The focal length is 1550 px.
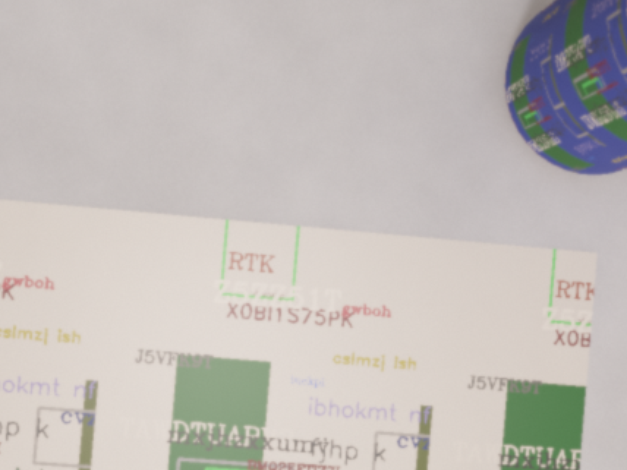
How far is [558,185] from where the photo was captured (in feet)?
1.505

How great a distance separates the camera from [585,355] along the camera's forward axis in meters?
0.457

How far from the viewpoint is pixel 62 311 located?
44.4 centimetres

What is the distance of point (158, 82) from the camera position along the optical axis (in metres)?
0.450

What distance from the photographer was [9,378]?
1.450 feet

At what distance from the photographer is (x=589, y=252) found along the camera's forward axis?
0.458 m

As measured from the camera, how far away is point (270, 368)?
448 mm
